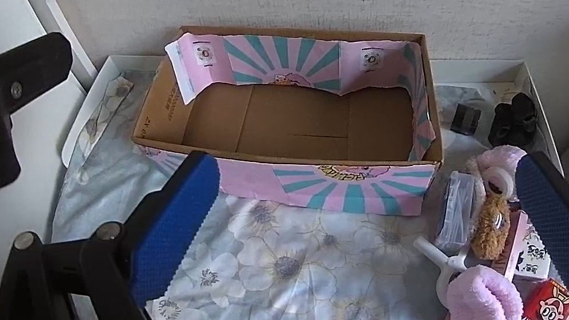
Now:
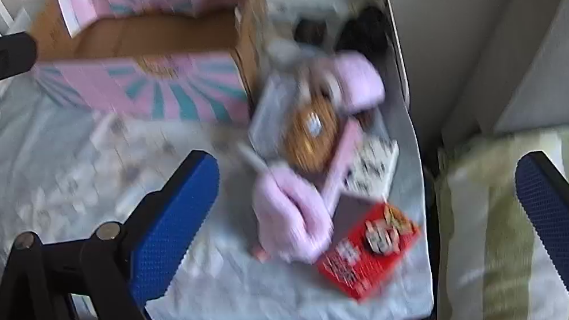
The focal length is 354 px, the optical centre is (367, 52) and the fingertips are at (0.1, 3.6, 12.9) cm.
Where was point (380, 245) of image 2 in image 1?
[549, 315]
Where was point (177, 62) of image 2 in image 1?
[372, 169]
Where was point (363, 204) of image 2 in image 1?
[532, 283]
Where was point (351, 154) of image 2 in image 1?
[522, 241]
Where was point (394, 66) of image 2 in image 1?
[545, 156]
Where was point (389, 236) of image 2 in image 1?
[556, 307]
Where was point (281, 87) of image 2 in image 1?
[462, 185]
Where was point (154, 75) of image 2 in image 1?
[337, 178]
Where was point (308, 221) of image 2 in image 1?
[506, 307]
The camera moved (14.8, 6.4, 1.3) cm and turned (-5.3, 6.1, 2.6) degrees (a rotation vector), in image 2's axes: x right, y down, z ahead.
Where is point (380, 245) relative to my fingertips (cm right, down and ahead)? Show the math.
Same point in image 1: (549, 315)
Lens distortion: too large to triangulate
Depth by eye ≈ 26.1 cm
Right of the camera ≈ 1.1 cm
Down from the camera ≈ 15.9 cm
Offset = (right, down, depth) - fingertips = (1.1, 15.9, 26.1) - (0.1, 3.6, 12.9) = (1.0, 12.3, 13.2) cm
Between the fingers? no
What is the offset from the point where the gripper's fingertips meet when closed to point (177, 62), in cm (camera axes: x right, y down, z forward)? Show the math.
Same point in image 1: (372, 169)
Lens distortion: too large to triangulate
Depth by eye ≈ 28.6 cm
Right of the camera ≈ -17.1 cm
Down from the camera ≈ 0.9 cm
Offset = (right, down, depth) - fingertips = (-17.1, 0.9, 28.6) - (0.1, 3.6, 12.9) = (-17.2, -2.7, 15.7) cm
Between the fingers? no
